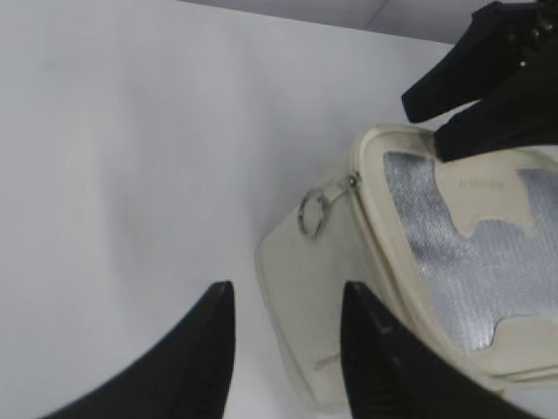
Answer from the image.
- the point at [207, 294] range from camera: 11 centimeters
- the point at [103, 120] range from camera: 35 centimeters
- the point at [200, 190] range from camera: 36 centimeters
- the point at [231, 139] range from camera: 40 centimeters
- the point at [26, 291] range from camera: 27 centimeters
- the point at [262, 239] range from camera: 35 centimeters
